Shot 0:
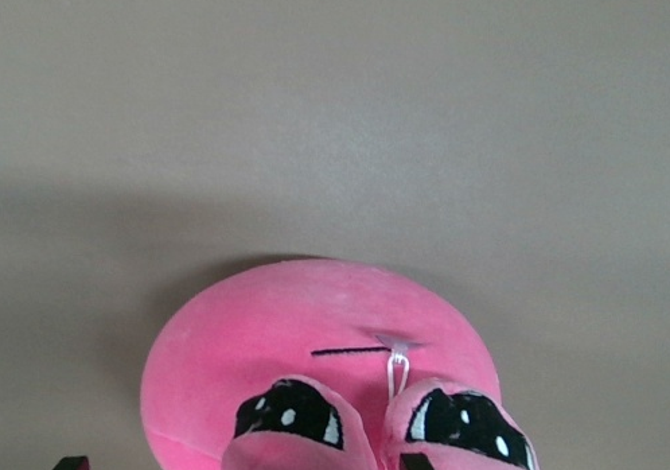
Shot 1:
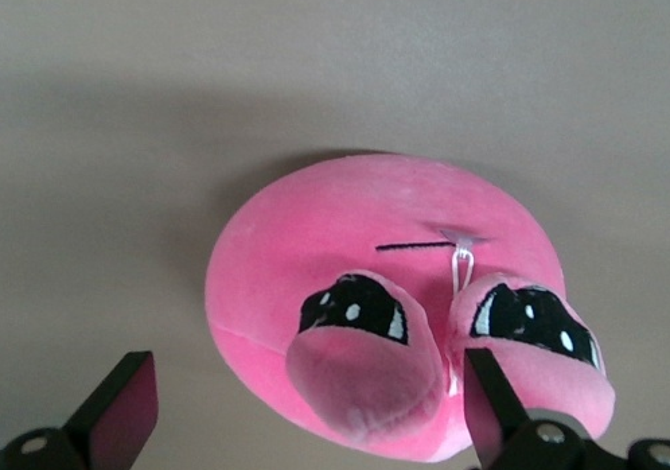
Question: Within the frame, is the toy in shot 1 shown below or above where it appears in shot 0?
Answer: above

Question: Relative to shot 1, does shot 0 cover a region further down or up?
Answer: up

